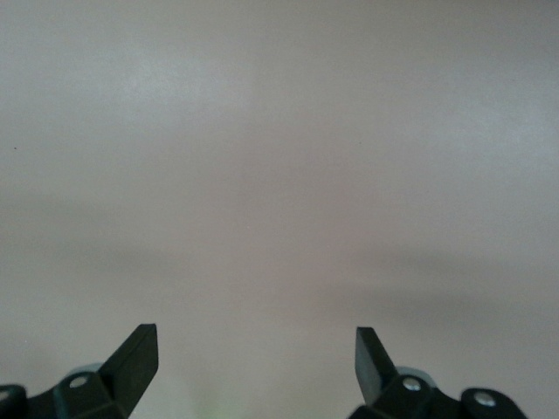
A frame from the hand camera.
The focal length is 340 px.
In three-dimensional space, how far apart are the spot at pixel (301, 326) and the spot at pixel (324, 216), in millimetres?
194 millimetres
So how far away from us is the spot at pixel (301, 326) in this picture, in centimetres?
57.3 centimetres
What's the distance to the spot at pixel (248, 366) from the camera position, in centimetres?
59.3 centimetres
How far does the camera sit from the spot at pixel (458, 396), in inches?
22.5 inches
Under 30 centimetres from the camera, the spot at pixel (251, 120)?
nope
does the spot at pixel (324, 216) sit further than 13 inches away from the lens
yep
